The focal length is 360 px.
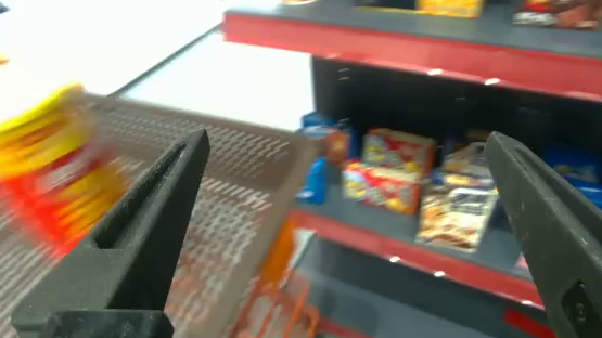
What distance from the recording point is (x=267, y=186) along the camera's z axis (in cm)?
40.0

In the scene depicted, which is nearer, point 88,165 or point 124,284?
point 124,284

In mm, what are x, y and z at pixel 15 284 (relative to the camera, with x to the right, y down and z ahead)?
(-278, 113, 362)

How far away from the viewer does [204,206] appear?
0.404 metres

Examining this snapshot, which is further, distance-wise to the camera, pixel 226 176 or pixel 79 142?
pixel 226 176

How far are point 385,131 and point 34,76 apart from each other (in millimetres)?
583

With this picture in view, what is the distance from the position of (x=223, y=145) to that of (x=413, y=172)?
1.265 ft

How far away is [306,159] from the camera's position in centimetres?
35.1

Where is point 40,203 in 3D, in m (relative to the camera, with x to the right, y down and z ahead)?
(-0.163, 0.021, 0.230)

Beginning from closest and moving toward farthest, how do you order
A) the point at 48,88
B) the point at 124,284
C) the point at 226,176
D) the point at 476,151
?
the point at 124,284, the point at 48,88, the point at 226,176, the point at 476,151

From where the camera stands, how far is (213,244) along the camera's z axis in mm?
373

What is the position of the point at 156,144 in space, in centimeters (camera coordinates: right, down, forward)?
(-17.2, -2.9, 43.5)

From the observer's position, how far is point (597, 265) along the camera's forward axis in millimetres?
74

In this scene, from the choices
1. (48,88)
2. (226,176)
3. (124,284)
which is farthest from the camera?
(226,176)

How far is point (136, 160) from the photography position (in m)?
0.466

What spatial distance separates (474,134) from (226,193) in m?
0.466

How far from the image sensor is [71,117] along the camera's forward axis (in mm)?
219

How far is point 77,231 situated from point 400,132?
1.856ft

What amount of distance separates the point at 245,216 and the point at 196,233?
5.3cm

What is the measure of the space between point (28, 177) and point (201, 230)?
0.622 feet

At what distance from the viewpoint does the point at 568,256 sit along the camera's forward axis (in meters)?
0.083

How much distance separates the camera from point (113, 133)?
0.462m

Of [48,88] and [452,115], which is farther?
[452,115]
